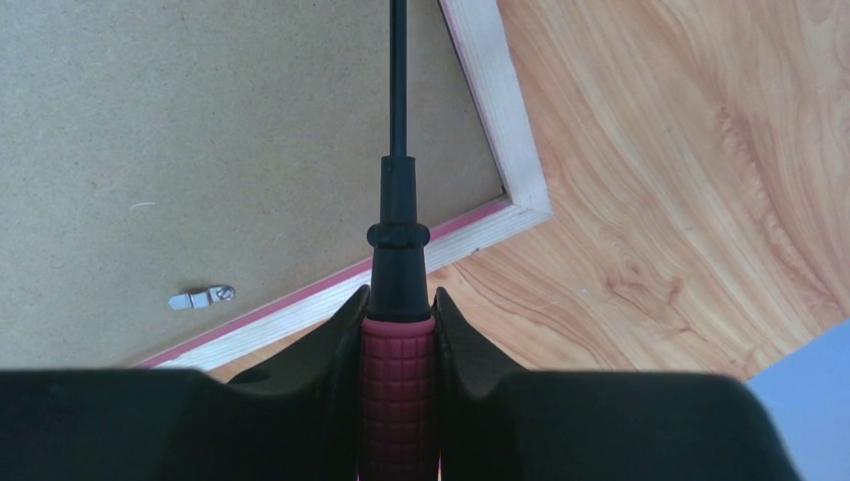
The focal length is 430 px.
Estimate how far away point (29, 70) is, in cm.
12.1
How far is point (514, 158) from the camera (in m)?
0.15
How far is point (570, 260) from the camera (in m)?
0.21
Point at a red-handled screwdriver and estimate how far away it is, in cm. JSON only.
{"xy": [397, 268], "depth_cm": 9.9}
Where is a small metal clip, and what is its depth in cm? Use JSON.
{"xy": [220, 293], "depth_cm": 17.4}
